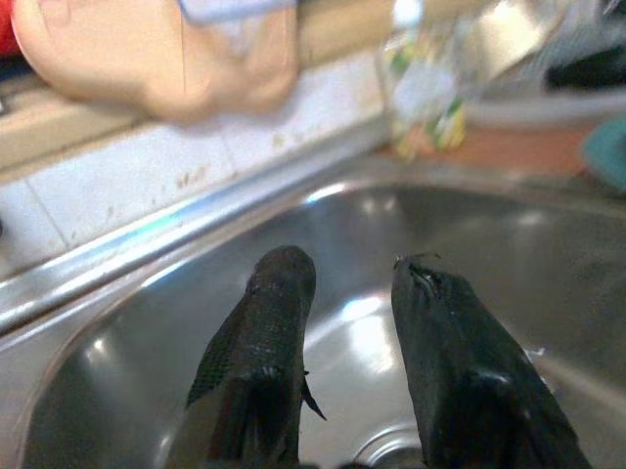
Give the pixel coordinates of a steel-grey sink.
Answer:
(548, 254)

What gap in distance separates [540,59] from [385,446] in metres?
0.461

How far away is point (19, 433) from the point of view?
225 mm

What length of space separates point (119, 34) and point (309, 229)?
9.69 inches

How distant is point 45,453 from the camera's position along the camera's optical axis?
0.736 ft

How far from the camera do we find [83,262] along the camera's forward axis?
36.9 cm

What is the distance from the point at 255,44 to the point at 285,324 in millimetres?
402

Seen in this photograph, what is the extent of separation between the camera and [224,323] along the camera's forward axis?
0.229ft

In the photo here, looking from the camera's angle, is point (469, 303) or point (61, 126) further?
point (61, 126)

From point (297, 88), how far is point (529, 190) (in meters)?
0.282

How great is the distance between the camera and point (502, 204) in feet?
1.000

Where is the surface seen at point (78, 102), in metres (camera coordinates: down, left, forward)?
(-0.125, 0.221, 0.365)

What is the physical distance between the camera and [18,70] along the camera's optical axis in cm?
37.0

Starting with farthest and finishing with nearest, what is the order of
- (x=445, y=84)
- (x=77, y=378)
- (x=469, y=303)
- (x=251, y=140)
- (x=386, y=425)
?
(x=251, y=140) → (x=445, y=84) → (x=386, y=425) → (x=77, y=378) → (x=469, y=303)

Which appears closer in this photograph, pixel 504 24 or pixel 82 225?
pixel 82 225

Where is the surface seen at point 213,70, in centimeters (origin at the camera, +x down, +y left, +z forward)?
(-16.4, 10.2, 39.1)

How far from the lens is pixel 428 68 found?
38.3 centimetres

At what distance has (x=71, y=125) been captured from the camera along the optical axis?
365mm
